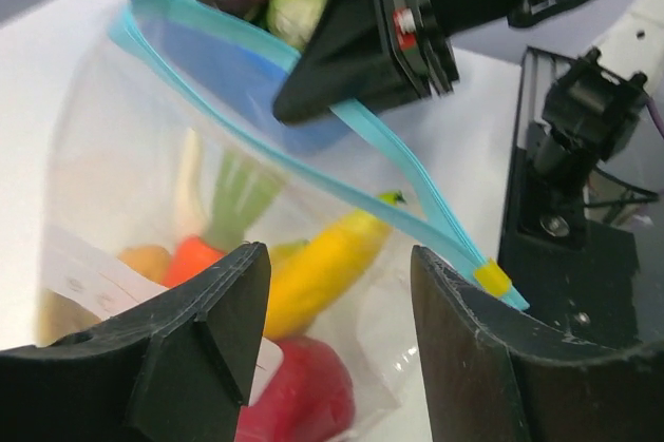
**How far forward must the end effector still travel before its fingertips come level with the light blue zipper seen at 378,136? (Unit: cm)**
Approximately 9.9 cm

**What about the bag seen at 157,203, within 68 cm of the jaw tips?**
Yes

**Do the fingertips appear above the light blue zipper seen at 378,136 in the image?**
No

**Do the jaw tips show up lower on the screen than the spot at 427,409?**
No

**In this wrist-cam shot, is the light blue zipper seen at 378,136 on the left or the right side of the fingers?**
Right

